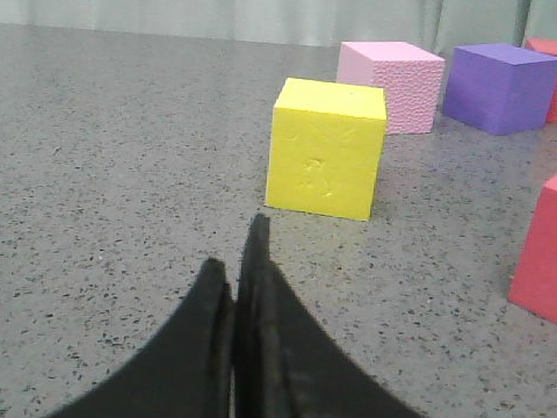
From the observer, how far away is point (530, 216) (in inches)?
13.82

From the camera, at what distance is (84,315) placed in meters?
0.234

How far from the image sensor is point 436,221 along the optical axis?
0.335 m

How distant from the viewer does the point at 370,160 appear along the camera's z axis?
0.310 m

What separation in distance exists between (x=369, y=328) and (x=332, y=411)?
0.181 m

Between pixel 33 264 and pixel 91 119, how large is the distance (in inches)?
7.86

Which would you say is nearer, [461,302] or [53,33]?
[461,302]

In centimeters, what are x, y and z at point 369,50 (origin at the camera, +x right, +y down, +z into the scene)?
(7.3, -12.6, 45.3)

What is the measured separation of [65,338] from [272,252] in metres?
0.108

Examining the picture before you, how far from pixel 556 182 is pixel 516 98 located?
242mm

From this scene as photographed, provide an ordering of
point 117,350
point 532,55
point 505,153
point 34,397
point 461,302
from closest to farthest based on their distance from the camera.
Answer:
1. point 34,397
2. point 117,350
3. point 461,302
4. point 505,153
5. point 532,55

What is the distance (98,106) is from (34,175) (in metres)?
0.139

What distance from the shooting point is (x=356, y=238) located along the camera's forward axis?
0.309 metres

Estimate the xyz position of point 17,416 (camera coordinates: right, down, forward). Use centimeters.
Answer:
(-8.5, 6.8, 18.8)

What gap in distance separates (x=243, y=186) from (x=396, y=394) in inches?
6.80

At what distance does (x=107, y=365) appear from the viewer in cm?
21.1

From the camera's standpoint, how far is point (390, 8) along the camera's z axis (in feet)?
2.363

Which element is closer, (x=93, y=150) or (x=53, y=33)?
(x=93, y=150)

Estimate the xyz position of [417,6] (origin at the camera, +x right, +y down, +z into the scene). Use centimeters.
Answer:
(17.5, -25.7, 72.0)

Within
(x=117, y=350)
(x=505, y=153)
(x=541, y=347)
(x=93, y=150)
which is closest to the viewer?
(x=117, y=350)

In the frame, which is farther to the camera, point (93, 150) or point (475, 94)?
point (475, 94)

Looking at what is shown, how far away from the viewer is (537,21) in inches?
28.69

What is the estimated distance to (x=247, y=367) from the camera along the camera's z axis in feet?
0.326
